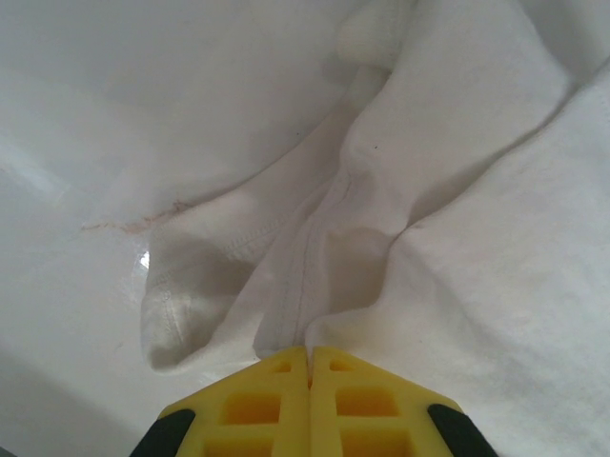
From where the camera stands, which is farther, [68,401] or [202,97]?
[68,401]

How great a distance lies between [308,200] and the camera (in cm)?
14.1

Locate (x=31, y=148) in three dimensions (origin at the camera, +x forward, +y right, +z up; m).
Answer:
(0.140, -0.103, 0.030)

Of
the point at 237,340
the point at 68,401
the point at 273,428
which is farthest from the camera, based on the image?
the point at 68,401

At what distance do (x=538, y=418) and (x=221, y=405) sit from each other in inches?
5.65

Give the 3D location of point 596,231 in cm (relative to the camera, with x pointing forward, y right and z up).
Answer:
(13.8, 10.8, -0.1)

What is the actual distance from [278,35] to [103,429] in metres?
0.182

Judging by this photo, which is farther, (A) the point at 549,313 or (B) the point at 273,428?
(A) the point at 549,313

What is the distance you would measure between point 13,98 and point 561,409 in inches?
9.53

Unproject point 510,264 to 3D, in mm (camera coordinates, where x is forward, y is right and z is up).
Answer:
(136, 75, -13)

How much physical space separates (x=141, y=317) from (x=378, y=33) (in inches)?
5.53

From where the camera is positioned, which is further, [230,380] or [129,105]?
[129,105]

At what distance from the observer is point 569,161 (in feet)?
0.436

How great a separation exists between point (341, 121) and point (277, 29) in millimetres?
40

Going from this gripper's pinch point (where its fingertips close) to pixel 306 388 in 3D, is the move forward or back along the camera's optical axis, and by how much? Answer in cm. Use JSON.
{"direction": "back", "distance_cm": 2.3}

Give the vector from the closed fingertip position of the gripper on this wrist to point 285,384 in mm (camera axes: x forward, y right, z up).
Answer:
(-21, -5, 5)

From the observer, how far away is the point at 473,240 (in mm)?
132

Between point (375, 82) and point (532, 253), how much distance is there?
0.086 meters

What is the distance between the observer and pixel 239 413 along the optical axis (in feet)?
0.232

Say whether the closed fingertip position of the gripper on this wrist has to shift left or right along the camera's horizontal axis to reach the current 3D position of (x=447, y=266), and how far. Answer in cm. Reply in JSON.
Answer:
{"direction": "right", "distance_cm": 4.8}

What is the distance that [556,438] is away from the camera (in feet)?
0.501

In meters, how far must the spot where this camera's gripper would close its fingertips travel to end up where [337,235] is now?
0.045

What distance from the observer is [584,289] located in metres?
0.141

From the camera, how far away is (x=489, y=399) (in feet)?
0.462

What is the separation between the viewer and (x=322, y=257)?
12.1 centimetres

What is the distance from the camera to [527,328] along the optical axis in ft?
0.460

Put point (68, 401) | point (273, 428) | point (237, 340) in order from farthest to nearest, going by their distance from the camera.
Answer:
point (68, 401), point (237, 340), point (273, 428)
